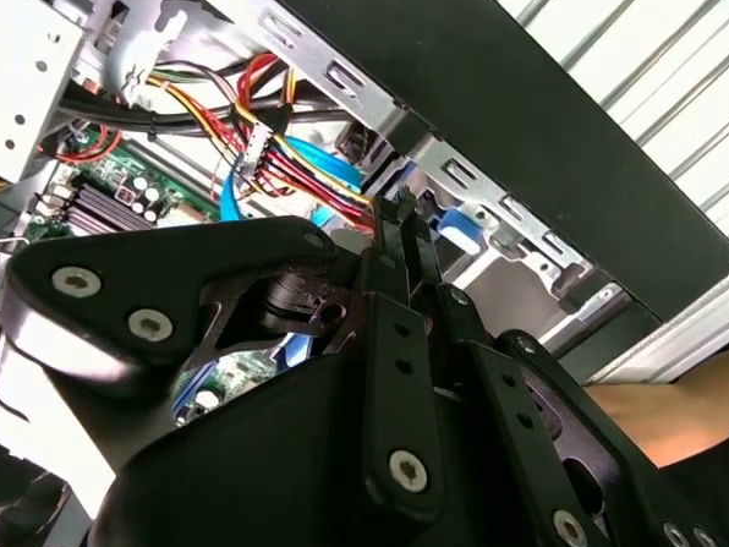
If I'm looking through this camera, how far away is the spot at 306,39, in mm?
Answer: 135
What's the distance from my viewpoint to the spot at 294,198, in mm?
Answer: 331
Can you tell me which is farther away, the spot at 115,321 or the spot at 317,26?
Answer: spot at 317,26
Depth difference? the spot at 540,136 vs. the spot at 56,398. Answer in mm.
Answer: 82
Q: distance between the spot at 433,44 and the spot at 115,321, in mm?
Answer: 111
